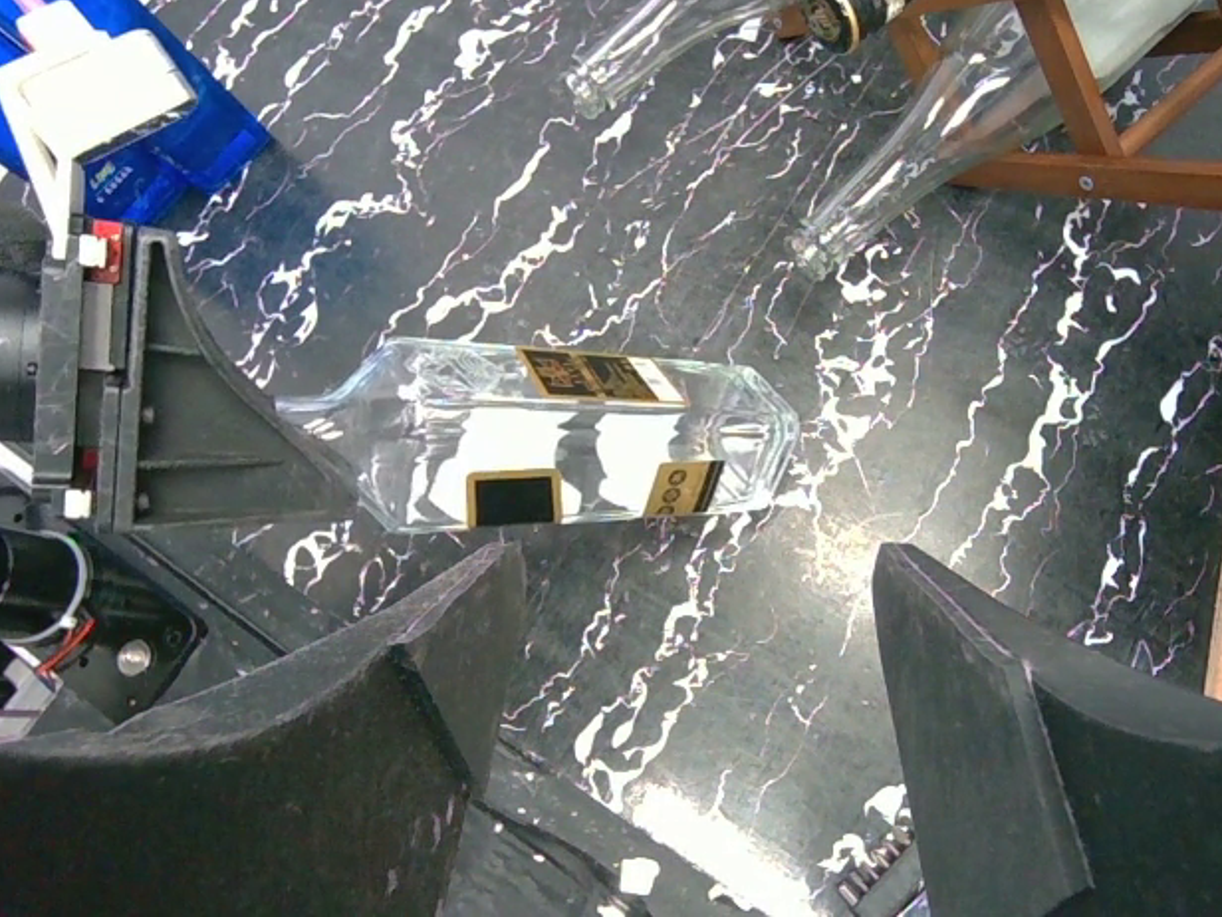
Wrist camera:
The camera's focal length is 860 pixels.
Can you estimate how long the bottle at (487, 435) is?
~22.7 centimeters
Could a parallel gripper set to 10 centimeters close around the bottle at (487, 435)? Yes or no?
yes
Depth reading at the bottle at (487, 435)?
~33.9 centimeters
